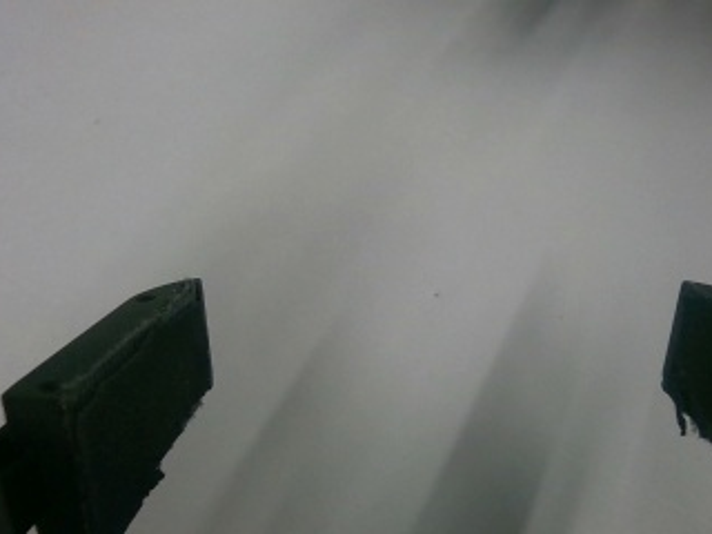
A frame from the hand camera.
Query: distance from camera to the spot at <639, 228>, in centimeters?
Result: 15.1
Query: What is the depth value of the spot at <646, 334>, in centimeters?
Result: 13.3
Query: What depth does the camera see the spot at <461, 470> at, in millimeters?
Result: 116
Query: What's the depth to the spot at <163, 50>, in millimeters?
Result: 184
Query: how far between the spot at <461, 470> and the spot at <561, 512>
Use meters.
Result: 0.026
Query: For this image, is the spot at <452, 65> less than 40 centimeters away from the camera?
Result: Yes
